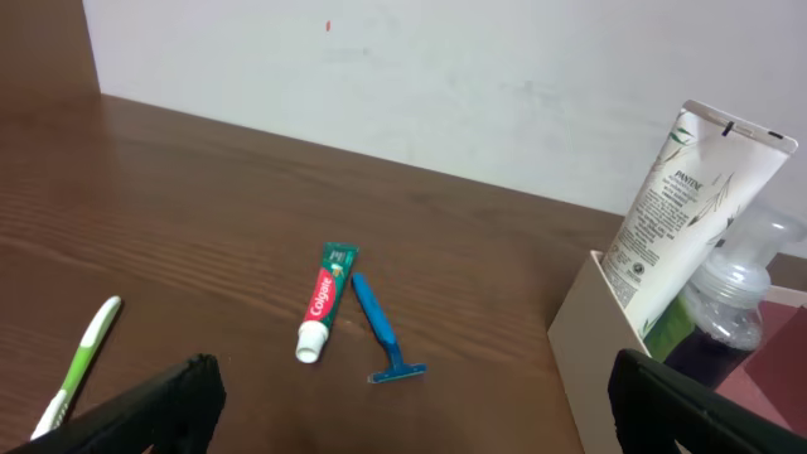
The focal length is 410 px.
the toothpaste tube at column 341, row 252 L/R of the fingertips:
Left.
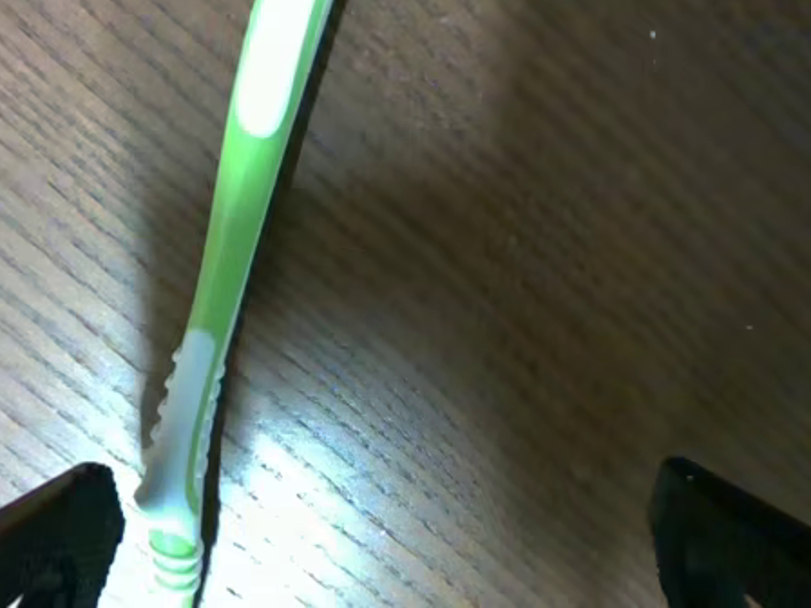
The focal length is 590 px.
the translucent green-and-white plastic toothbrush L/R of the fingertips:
Left.
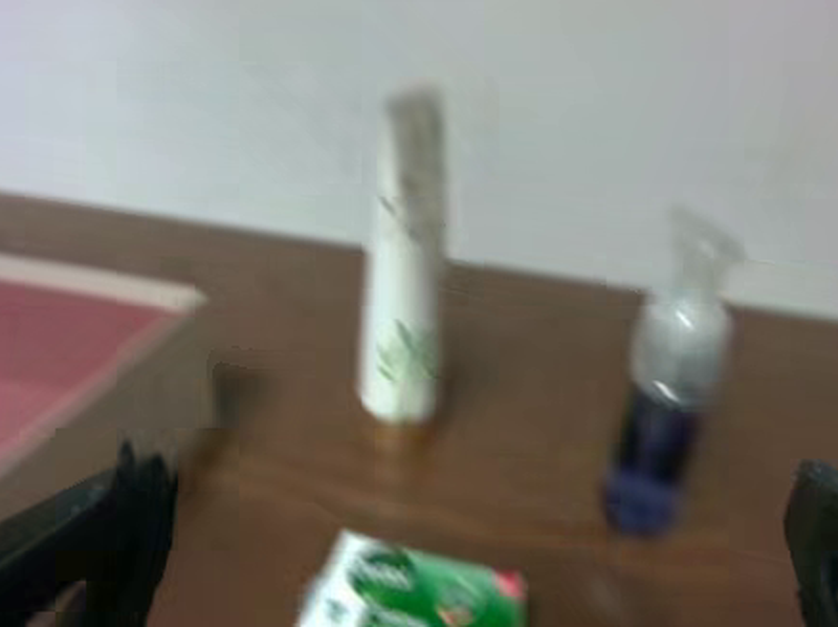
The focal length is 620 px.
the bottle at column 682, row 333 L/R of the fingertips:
Right.
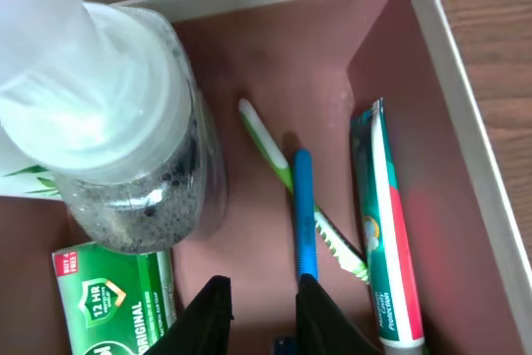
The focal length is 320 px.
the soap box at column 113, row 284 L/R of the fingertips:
Left.
